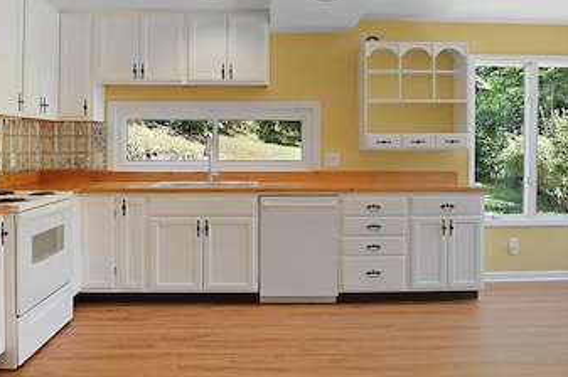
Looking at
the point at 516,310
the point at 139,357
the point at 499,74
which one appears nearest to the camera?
the point at 139,357

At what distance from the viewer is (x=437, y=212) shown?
395 cm

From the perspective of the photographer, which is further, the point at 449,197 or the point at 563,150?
the point at 563,150

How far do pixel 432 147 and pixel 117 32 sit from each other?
262cm

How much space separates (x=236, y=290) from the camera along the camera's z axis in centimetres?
388

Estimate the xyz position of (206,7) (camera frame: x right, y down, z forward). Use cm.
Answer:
(-58, -136, 389)

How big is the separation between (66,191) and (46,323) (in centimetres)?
90

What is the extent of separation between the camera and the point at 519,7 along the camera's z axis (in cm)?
393

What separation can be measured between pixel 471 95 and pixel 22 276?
3444mm

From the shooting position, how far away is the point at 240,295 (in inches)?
158

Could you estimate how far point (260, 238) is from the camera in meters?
3.86

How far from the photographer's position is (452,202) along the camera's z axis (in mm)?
3946

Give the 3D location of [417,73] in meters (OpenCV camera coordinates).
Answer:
(1.05, -0.92, 4.16)

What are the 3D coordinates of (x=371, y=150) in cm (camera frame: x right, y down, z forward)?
(71, -32, 432)

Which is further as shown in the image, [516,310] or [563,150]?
[563,150]

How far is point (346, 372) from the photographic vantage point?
9.05 feet

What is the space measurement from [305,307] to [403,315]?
671 millimetres

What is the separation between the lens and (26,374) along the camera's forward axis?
273 cm

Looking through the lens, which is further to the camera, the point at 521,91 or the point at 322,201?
the point at 521,91

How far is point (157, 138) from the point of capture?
14.5 ft

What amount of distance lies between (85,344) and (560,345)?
2709 mm

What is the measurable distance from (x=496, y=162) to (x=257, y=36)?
2.32 m

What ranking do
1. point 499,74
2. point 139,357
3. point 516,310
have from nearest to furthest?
point 139,357 < point 516,310 < point 499,74
